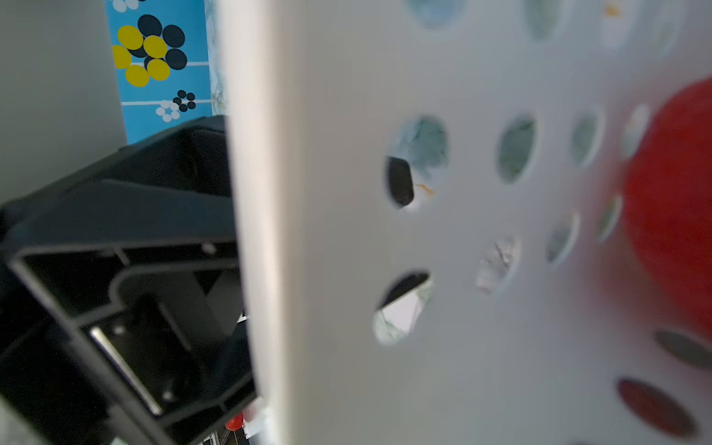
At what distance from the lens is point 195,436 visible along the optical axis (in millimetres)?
83

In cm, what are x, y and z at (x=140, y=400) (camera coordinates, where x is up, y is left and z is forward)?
(-4.0, 5.3, 7.4)

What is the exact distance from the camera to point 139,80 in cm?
39.7

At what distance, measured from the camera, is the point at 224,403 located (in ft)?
0.272

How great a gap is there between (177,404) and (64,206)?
2.05 inches

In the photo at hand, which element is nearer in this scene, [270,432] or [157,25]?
[270,432]

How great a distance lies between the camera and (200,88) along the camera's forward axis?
0.442 meters

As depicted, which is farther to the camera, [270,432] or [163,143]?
[163,143]

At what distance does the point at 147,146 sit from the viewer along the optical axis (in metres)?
0.091

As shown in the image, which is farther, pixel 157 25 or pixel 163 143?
pixel 157 25

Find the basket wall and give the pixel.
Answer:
[455, 212]

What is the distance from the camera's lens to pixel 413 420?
1.80 inches

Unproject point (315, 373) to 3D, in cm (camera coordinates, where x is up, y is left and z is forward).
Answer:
(-2.1, 0.6, 4.9)

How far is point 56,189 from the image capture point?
62 millimetres

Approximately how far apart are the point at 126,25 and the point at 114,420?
0.468m

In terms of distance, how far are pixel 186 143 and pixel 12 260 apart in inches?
2.53

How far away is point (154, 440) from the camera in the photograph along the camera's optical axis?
0.080 m

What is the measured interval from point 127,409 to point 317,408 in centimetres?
5.8
